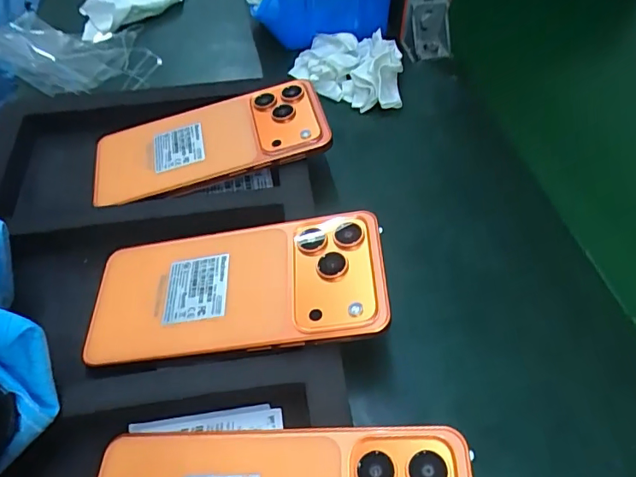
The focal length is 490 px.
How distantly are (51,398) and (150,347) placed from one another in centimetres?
4.9

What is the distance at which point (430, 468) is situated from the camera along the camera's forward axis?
0.193 metres

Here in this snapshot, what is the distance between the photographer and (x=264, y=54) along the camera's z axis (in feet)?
1.548

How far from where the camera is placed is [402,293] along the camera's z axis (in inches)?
11.76

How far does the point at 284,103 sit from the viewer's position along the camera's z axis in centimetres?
34.6

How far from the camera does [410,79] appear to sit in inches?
16.78

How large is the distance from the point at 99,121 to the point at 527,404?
0.347 metres

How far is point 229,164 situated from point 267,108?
56mm

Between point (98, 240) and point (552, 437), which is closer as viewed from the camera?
point (552, 437)

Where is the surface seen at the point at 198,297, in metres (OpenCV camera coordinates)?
(-0.065, 0.032, 0.268)

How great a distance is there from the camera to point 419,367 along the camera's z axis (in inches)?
10.67

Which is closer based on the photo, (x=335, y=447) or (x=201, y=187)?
(x=335, y=447)

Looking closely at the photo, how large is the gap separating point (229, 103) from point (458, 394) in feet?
0.804

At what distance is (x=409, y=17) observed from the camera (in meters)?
0.446

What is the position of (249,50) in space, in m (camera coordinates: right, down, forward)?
(-0.066, -0.179, 0.466)

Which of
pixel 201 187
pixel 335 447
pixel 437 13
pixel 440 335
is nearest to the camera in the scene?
pixel 335 447

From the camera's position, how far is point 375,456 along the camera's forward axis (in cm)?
19.9

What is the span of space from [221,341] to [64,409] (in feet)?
0.254

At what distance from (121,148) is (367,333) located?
23.9cm

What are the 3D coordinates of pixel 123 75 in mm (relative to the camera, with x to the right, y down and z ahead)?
(-172, -144, 433)

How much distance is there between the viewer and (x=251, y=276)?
27.1cm

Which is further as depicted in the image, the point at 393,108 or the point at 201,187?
the point at 393,108

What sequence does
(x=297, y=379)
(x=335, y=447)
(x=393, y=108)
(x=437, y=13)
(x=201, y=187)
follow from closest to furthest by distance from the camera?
(x=335, y=447) → (x=297, y=379) → (x=201, y=187) → (x=393, y=108) → (x=437, y=13)
